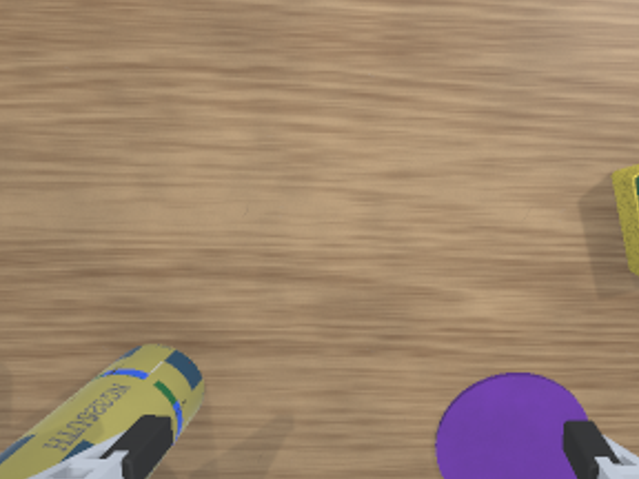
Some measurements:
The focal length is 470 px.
### Estimate how far from the lens the coaster near (509, 442) is.
271 mm

### What's the camera's distance to the spot at (21, 382)?
317 mm

### Is the distance from the camera to the spot at (282, 209) smaller than the distance from the camera to the spot at (504, 25)?
no

